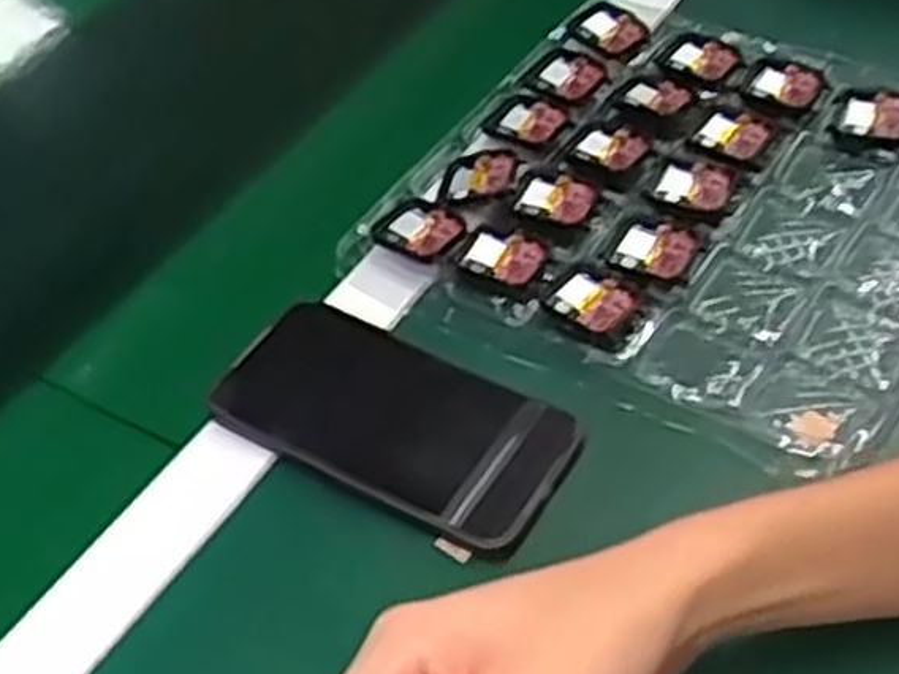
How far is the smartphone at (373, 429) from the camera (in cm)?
53.3
